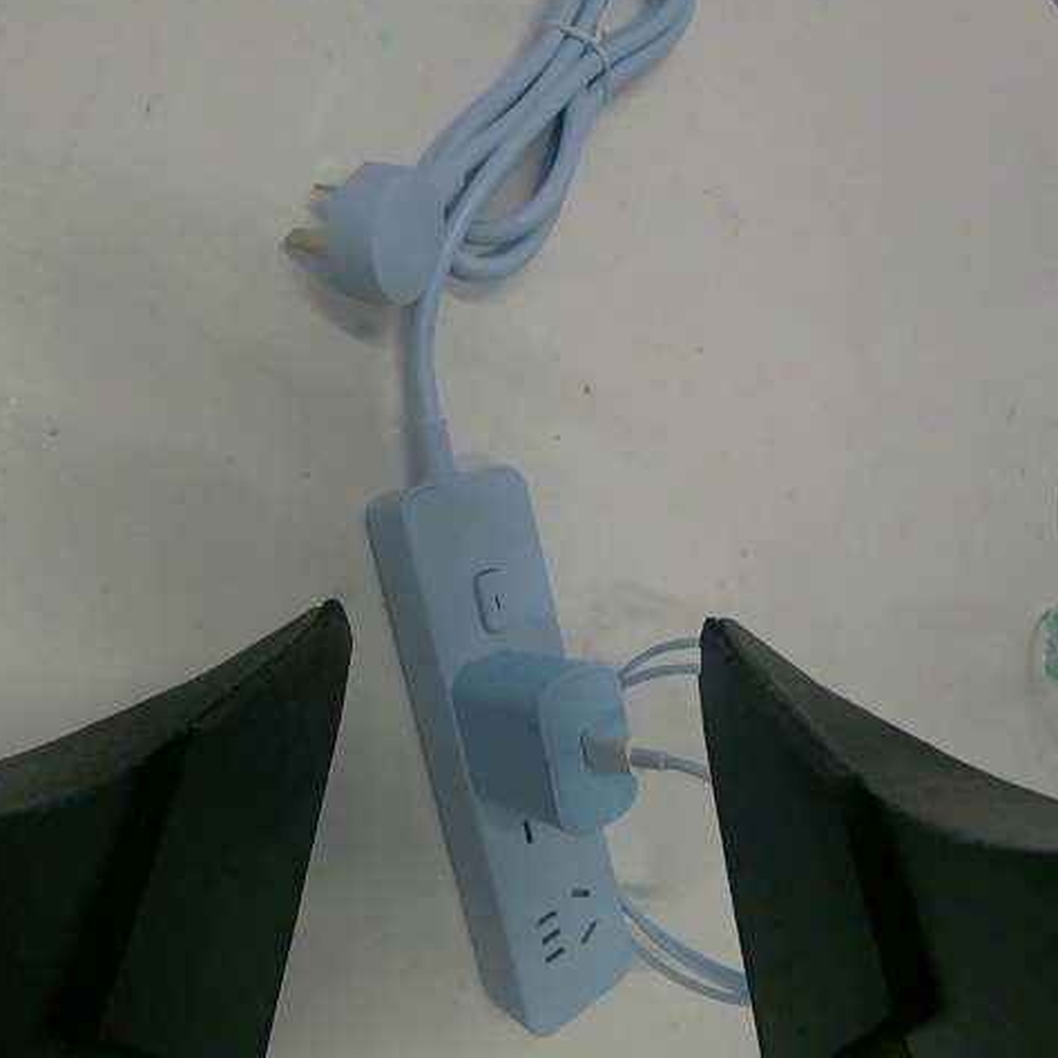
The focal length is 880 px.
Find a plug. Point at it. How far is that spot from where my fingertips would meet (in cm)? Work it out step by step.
Where the fingertips would meet: pixel (522, 632), depth: about 14.9 cm
Plug: pixel (378, 237), depth: about 22.7 cm
Forward = object depth - fingertip depth = 22.7 - 14.9 = 7.8 cm
Right of the fingertips: about -4.1 cm
Down from the fingertips: about -9.3 cm
Straight-line distance = sqrt(forward^2 + right^2 + down^2) = sqrt(7.8^2 + (-4.1)^2 + (-9.3)^2) = 12.8 cm
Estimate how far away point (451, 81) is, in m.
0.29
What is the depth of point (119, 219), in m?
0.22
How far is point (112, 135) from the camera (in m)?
0.22
